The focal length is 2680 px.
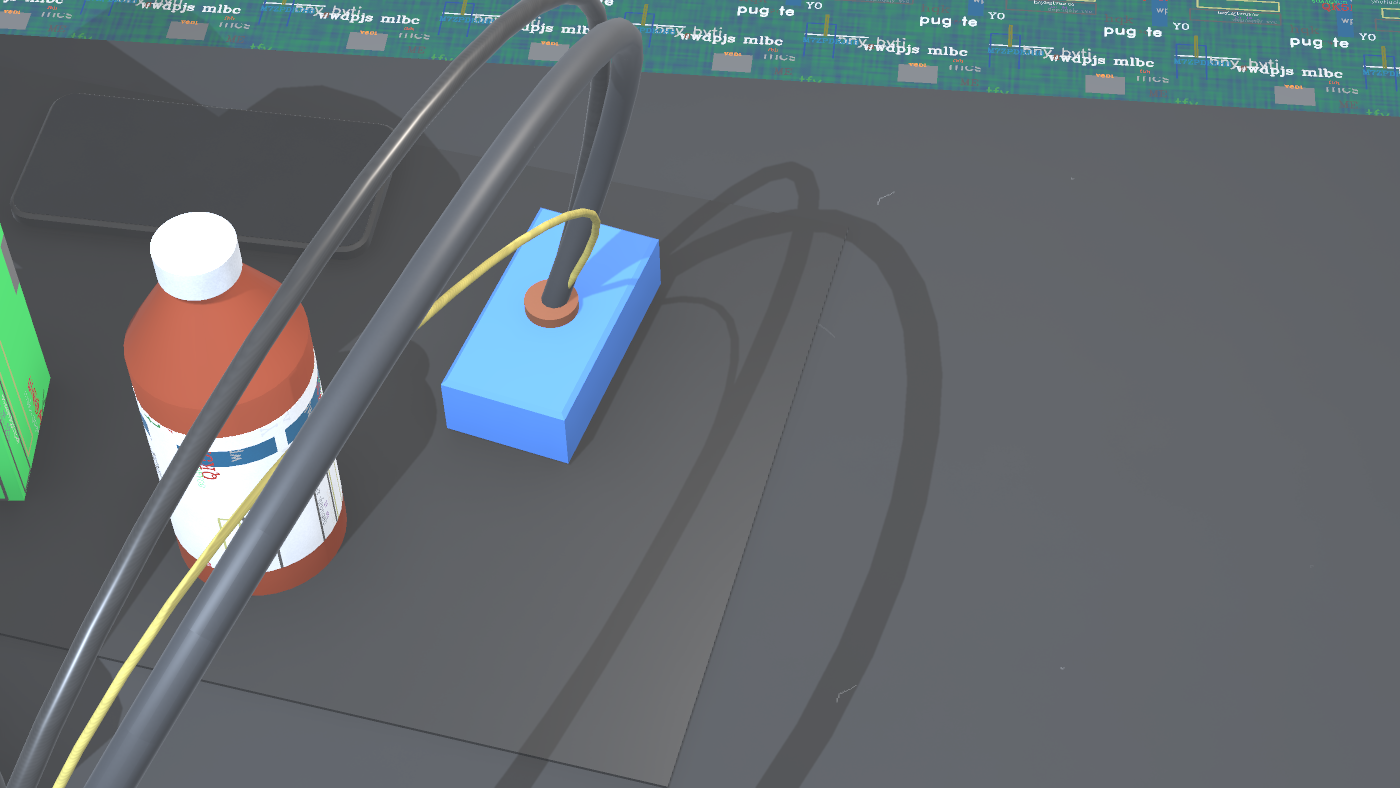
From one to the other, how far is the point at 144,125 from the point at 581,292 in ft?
0.767

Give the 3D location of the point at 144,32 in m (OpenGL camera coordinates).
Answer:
(-0.530, 0.345, -2.558)

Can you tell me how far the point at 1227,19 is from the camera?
100.12 inches

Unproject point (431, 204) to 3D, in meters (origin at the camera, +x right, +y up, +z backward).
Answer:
(-0.117, 0.082, -1.167)

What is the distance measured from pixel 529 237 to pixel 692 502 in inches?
7.86

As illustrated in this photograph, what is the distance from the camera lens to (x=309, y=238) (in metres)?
1.145

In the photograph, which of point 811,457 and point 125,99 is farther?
point 125,99

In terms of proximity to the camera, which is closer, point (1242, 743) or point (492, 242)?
point (1242, 743)

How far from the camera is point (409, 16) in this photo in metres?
2.565

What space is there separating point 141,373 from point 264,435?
0.049m

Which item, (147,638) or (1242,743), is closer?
(147,638)

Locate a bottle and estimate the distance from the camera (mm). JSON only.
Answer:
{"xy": [189, 367], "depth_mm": 944}

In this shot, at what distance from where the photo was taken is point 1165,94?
2.482 m

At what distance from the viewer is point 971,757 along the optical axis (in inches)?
38.96

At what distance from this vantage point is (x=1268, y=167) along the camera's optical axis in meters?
1.175

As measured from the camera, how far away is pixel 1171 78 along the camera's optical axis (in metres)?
2.495

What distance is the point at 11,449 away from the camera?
3.446ft

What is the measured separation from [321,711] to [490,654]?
67 millimetres
